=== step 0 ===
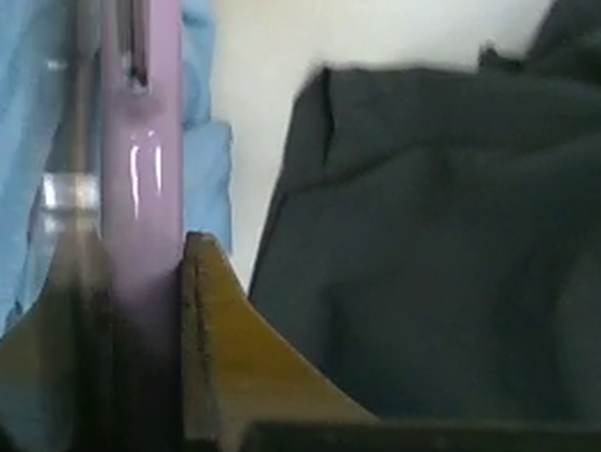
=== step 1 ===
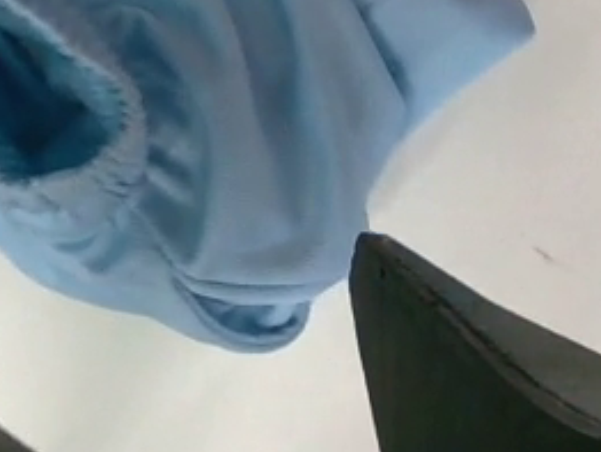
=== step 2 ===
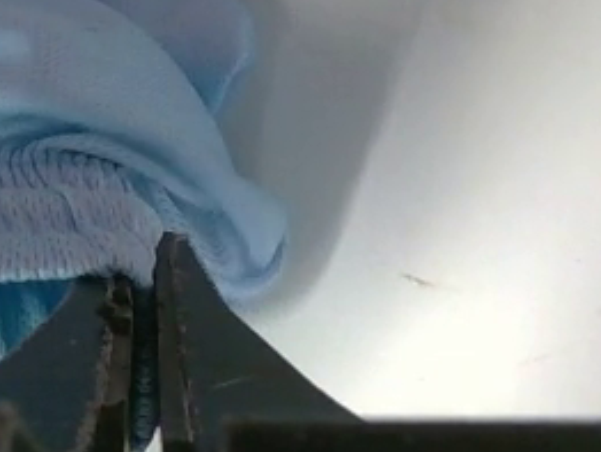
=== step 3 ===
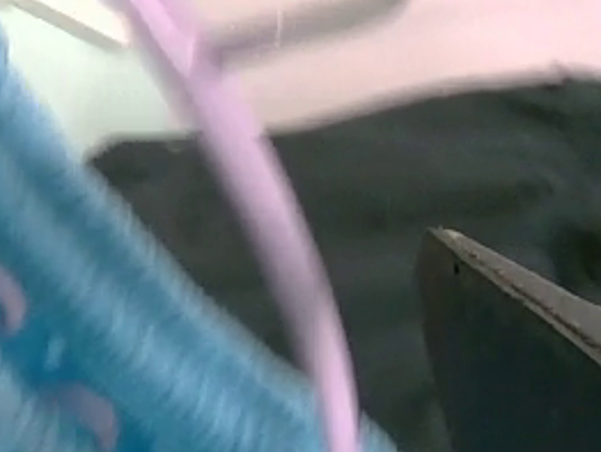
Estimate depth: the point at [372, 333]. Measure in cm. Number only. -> 43.8
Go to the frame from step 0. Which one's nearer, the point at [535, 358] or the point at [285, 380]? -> point at [285, 380]
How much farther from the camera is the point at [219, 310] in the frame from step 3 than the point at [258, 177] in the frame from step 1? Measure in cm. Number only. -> 23.7
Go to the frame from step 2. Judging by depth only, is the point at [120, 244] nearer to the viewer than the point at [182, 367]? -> No
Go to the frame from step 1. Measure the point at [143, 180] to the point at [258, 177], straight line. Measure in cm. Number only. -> 3.1
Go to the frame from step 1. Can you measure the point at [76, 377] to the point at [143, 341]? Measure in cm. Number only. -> 2.8
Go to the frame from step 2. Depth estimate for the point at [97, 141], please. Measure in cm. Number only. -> 16.1
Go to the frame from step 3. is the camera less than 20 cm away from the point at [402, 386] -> No
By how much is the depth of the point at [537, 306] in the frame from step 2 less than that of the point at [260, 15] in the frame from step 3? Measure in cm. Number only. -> 63.1
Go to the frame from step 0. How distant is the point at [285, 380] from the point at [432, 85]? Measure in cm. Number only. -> 48.9
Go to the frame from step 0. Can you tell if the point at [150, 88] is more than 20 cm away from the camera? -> No
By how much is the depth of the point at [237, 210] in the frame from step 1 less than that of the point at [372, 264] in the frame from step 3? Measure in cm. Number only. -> 23.6
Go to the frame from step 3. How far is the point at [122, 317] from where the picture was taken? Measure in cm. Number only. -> 18.1
